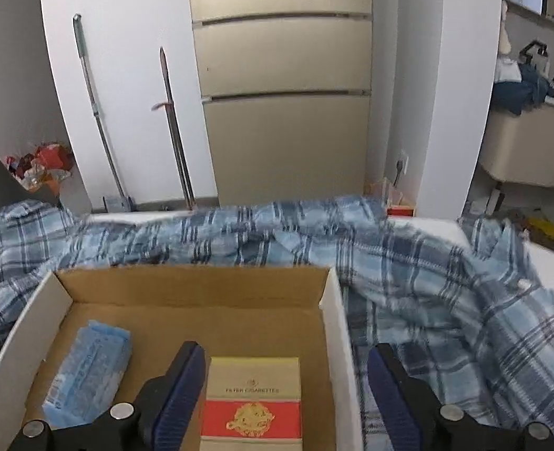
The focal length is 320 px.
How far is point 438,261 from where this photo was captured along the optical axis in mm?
242

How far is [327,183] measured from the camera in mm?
1101

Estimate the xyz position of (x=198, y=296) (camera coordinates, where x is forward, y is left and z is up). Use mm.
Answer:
(239, 61, -53)

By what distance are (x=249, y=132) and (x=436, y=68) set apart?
68.4cm

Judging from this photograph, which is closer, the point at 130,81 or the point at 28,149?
the point at 130,81

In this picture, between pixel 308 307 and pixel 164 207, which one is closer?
pixel 308 307

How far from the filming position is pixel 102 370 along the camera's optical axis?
176 mm

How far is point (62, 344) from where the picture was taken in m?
0.213

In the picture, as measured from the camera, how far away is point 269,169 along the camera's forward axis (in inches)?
42.34

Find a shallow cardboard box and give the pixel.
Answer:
[72,300]

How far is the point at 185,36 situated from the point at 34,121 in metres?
2.279

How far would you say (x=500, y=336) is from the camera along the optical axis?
0.551 feet

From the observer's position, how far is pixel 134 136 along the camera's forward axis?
1.507m

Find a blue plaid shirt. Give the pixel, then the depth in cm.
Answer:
(442,298), 21.9 cm

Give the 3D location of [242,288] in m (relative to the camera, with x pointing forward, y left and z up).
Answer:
(0.235, 0.026, -0.046)

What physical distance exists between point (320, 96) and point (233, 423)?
0.937 m

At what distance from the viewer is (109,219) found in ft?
1.194

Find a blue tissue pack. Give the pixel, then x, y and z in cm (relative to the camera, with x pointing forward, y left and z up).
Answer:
(88,374), at (17.0, 12.6, -9.4)

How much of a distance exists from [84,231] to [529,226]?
82.62 inches

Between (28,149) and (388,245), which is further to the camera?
(28,149)
